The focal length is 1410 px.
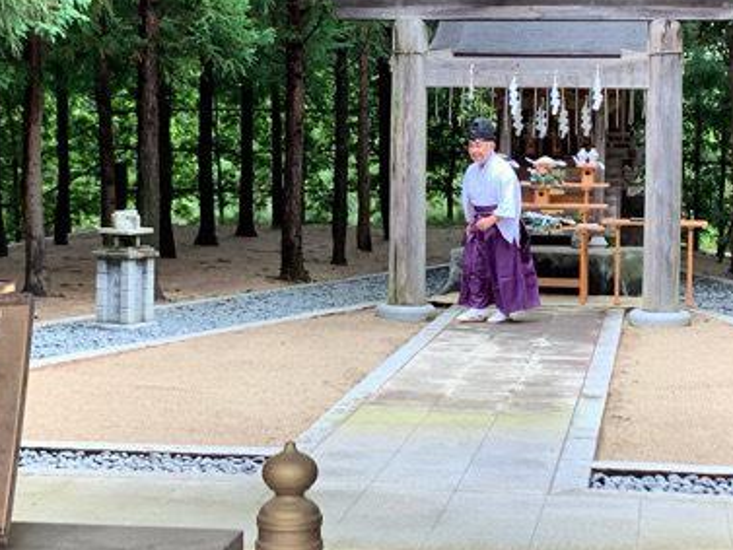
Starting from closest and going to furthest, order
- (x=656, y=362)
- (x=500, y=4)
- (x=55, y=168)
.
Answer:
(x=656, y=362), (x=500, y=4), (x=55, y=168)

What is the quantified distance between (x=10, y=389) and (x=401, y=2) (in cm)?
1148

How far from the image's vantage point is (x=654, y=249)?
13.8 m

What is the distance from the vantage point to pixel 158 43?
16041 millimetres

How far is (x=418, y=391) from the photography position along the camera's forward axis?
979 cm

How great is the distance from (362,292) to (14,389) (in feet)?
47.3

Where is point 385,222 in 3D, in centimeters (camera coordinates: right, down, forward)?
(37, -100, 2676)

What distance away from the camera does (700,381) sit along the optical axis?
1057cm

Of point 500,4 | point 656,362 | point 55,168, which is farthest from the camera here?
point 55,168

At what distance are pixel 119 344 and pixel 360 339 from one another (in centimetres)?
213

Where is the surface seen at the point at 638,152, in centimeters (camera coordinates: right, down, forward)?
(409, -184, 2092)

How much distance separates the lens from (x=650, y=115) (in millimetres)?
13624

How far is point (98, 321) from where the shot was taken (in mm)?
13716

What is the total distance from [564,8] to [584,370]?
4.24m

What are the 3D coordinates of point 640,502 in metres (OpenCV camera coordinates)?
(1.28, 1.06, 6.54)

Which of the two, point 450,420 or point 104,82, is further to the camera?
point 104,82

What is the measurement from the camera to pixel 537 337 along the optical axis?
1282 cm

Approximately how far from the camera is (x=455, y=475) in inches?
282

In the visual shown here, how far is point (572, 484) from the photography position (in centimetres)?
690

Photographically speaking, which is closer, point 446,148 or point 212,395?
point 212,395

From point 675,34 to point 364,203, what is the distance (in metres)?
9.69

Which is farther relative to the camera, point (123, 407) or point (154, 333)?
point (154, 333)

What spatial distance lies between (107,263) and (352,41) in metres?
7.69
